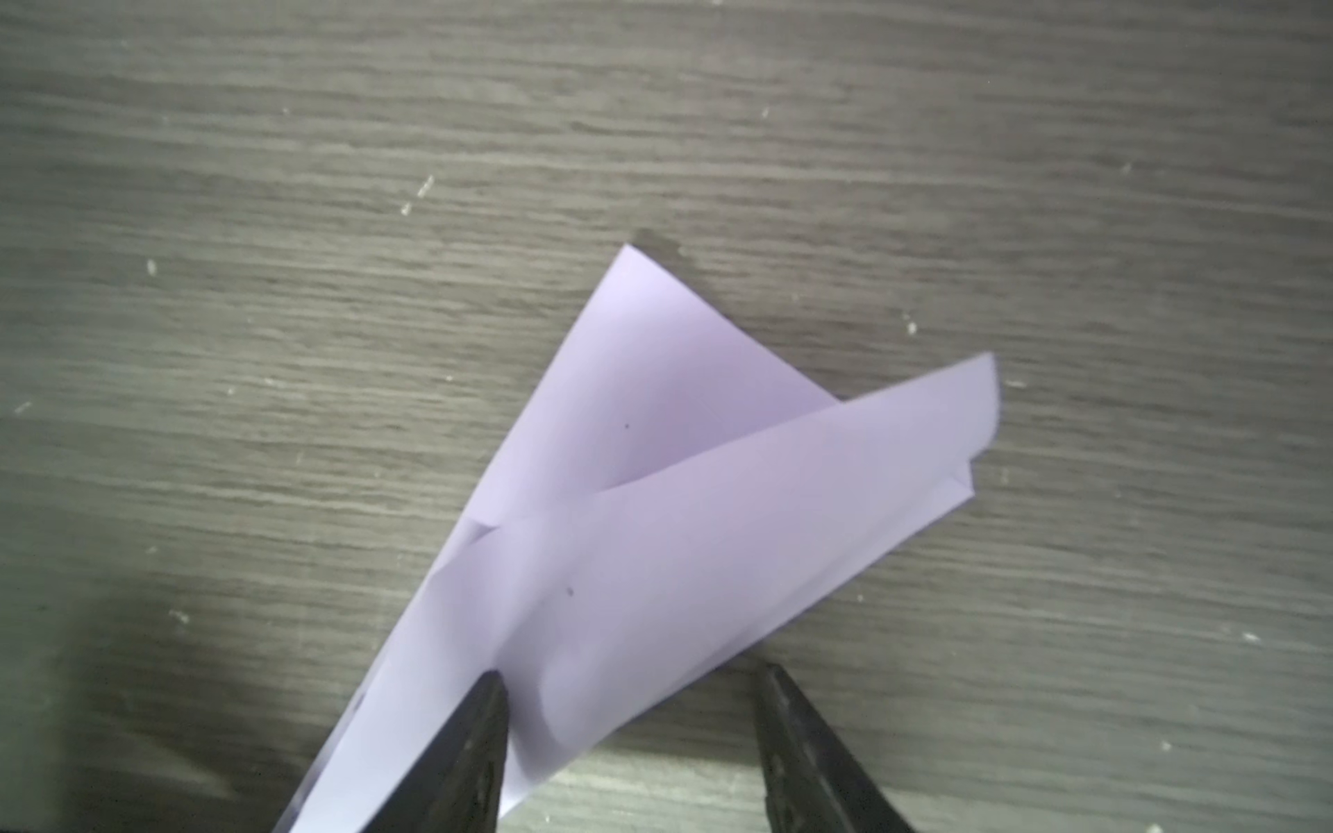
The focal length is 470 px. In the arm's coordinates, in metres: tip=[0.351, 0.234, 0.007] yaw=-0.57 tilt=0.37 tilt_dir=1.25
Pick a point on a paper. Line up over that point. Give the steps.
Paper: pixel (562, 565)
Going straight down, the gripper lands at: (632, 684)
Gap right in the image: about -0.014 m
Gap up in the image: about 0.023 m
Image right, in the arm's axes = (cos(yaw), sin(yaw)) = (cos(-0.57), sin(-0.57)) = (0.842, -0.540)
Image up, in the arm's axes = (-sin(yaw), cos(yaw)) = (0.540, 0.842)
Move = gap right * image right + gap up * image up = -0.014 * (0.842, -0.540) + 0.023 * (0.540, 0.842) = (0.001, 0.027) m
Target = tip + move = (0.351, 0.234) + (0.001, 0.027) = (0.352, 0.261) m
Distance to move = sqrt(0.001^2 + 0.027^2) = 0.027 m
Lined up before moving (within 0.02 m)? 0.027 >= 0.02, so no
